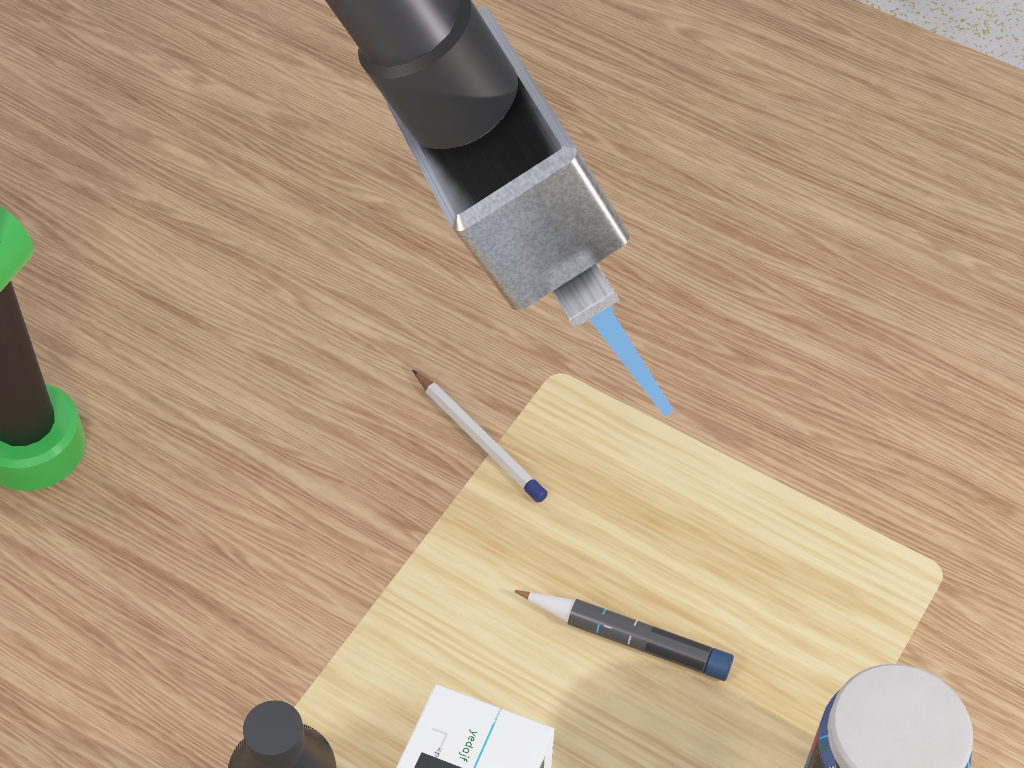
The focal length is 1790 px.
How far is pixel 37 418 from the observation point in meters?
1.151

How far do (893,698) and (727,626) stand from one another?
0.636 feet

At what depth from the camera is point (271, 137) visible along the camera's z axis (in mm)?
1378

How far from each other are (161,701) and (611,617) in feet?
0.925

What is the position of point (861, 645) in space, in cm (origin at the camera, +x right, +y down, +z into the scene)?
(22.0, 16.5, 112.7)

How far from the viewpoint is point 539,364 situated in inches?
49.37

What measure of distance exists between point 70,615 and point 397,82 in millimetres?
604

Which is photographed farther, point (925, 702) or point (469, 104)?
point (925, 702)

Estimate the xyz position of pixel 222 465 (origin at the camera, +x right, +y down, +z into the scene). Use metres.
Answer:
(-0.194, 0.055, 1.200)

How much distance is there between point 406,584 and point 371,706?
8.8cm

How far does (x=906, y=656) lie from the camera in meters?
1.124

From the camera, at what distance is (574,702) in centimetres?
110.1

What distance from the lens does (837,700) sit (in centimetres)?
95.2

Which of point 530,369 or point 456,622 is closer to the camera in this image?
point 456,622

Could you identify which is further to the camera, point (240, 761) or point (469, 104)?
point (240, 761)

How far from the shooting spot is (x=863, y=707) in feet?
3.113

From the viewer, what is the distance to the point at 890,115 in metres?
1.403

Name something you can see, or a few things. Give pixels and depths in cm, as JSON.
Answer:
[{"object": "marker", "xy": [636, 634], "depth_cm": 111.1}]
